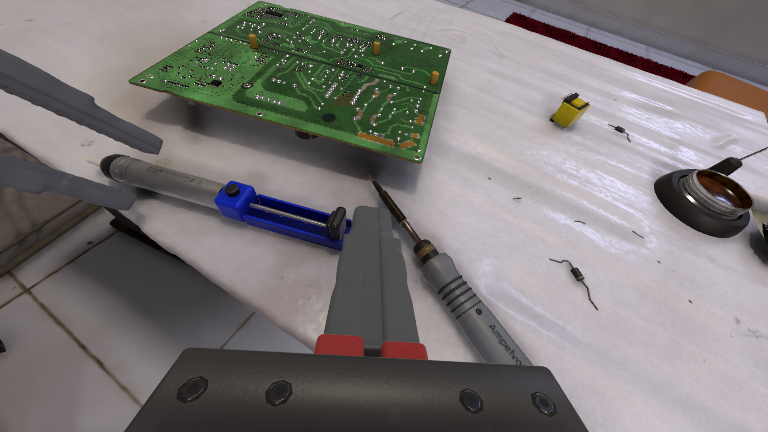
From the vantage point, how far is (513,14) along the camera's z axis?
6.061ft

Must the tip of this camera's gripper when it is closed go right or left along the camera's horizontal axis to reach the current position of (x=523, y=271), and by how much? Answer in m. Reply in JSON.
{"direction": "right", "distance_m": 0.109}

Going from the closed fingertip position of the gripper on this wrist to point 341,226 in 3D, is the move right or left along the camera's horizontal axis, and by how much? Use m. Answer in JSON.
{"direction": "left", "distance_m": 0.020}

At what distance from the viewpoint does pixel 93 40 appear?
294 mm

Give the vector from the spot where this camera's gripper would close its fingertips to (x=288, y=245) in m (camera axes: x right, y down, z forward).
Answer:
(-0.057, 0.018, 0.017)

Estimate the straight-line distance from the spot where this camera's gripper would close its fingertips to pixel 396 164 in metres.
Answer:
0.091

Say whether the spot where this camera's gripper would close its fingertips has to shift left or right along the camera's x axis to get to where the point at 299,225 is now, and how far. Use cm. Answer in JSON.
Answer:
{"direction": "left", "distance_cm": 5.2}

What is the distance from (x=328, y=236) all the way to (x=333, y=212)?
16 millimetres

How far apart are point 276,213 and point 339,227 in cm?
4.9

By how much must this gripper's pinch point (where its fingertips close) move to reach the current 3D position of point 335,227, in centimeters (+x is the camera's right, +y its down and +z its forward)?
(-2.2, 0.5, 0.0)

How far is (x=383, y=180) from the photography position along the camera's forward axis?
230 millimetres

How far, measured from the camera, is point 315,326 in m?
0.158

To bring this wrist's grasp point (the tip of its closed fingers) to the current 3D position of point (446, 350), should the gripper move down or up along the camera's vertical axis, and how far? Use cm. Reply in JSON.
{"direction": "down", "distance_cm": 7.7}

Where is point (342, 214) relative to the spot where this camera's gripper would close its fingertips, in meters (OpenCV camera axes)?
(-0.019, -0.003, 0.005)

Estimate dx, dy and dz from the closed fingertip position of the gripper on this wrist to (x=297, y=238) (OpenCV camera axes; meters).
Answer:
(-0.052, 0.014, 0.019)

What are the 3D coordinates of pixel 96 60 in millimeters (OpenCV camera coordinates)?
(-292, -158, 275)

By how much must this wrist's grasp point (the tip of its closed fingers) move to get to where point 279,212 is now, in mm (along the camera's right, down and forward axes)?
(-64, -4, 18)

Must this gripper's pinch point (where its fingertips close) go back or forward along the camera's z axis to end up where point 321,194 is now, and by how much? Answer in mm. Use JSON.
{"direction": "forward", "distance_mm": 45}

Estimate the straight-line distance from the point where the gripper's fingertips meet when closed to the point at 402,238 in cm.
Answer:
4.1
